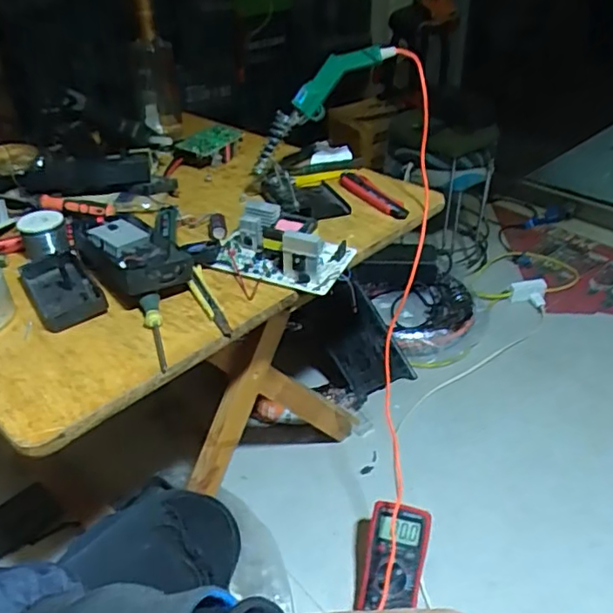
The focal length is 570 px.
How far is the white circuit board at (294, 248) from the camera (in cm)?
70.9
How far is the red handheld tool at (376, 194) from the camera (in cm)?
86.4
